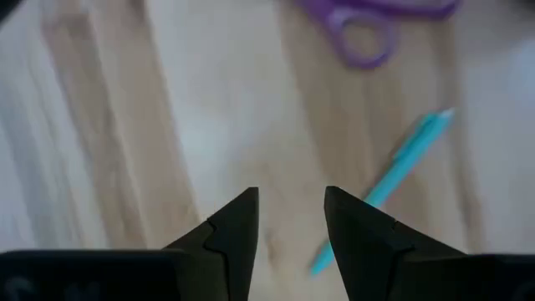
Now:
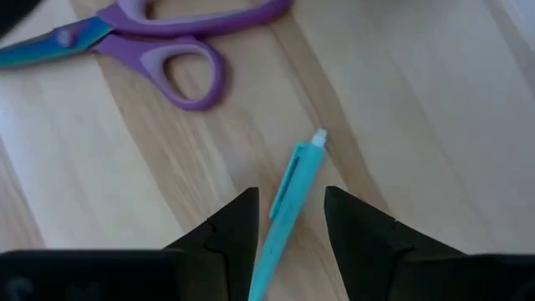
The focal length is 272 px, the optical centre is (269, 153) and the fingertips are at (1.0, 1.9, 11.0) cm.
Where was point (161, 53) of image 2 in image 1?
[346, 15]
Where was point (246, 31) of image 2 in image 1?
[413, 21]
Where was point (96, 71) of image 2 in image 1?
[274, 12]
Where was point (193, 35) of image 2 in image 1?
[377, 10]
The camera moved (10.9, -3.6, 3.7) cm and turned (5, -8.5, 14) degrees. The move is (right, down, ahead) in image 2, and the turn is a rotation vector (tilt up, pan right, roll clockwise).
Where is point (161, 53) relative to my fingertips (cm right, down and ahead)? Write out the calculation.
Match in image 1: (346, 15)
Lens distortion: small
Corrected for the turn = (346, 15) rotated by (-5, 8.5, -14) degrees = (353, 19)
Parallax in x = 353 - 161 = 192 px
Pixels from centre = 353 - 269 = 84 px
Depth = (focal length · move right - pixels from centre · move ahead) / parallax = (272 · 10.9 - 84 · 3.7) / 192 = (2964.8 - 310.8) / 192 = 2654 / 192 = 13.8 cm
Right of the camera = (x - centre x) · depth / focal length = (161 - 269) · 13.8 / 272 = -5.5 cm
Down from the camera = (y - centre y) · depth / focal length = (53 - 153) · 13.8 / 272 = -5.1 cm
From the fingertips = (right, down, depth) - fingertips = (-5.5, -5.1, 13.8) - (1.0, 1.9, 11.0) = (-6.5, -7.0, 2.8) cm
Would closing now pinch that exact spot? no
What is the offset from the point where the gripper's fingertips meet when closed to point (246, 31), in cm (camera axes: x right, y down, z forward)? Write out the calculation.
Match in image 1: (413, 21)
Lens distortion: small
Corrected for the turn = (413, 21) rotated by (-5, 8.5, -14) degrees = (424, 3)
Parallax in x = 424 - 246 = 178 px
Pixels from centre = 424 - 269 = 155 px
Depth = (focal length · move right - pixels from centre · move ahead) / parallax = (272 · 10.9 - 155 · 3.7) / 178 = (2964.8 - 573.5) / 178 = 2391.3 / 178 = 13.4 cm
Right of the camera = (x - centre x) · depth / focal length = (246 - 269) · 13.4 / 272 = -1.1 cm
Down from the camera = (y - centre y) · depth / focal length = (31 - 153) · 13.4 / 272 = -6.0 cm
From the fingertips = (right, down, depth) - fingertips = (-1.1, -6.0, 13.4) - (1.0, 1.9, 11.0) = (-2.1, -7.9, 2.4) cm
Would closing now pinch that exact spot? no
